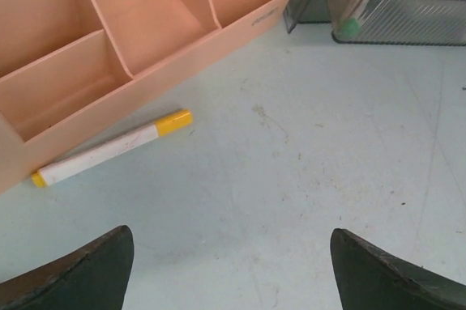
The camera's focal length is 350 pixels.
Query: Quick sanity check: is the white marker at pixel (68, 167) closer than 0.11 meters to the end effector tips? Yes or no?
Result: no
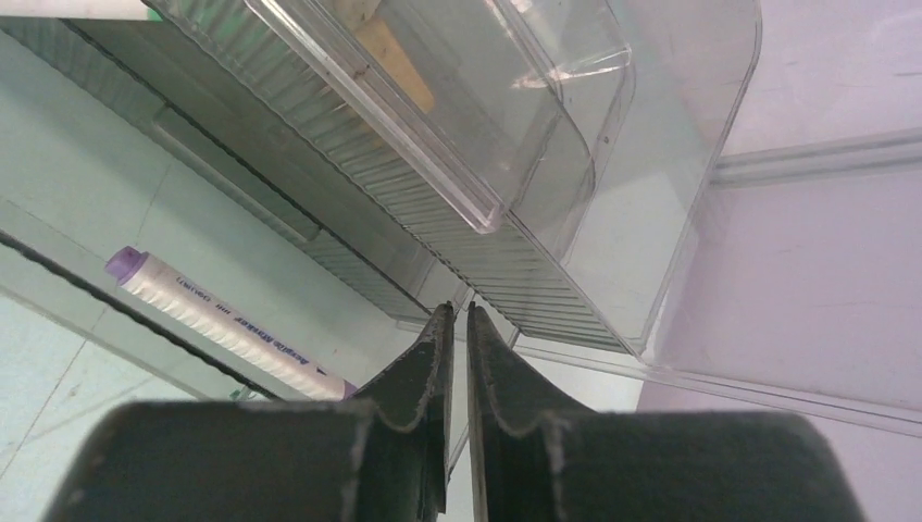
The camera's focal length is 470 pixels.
Query: Quick sanity check: is the purple-capped white marker at pixel (148, 277) closer than 0.05 meters to the end effector tips? Yes or no?
Result: no
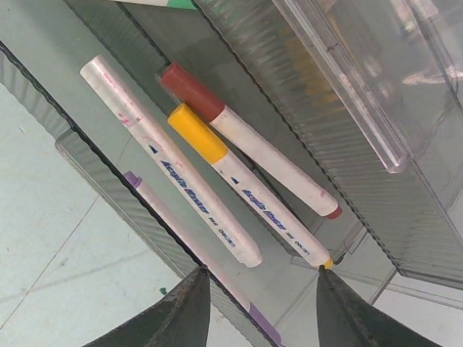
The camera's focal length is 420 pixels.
Query: Quick sanity check: is the marker at pixel (213, 110) closer than 0.07 meters to the end effector tips? Yes or no?
Result: no
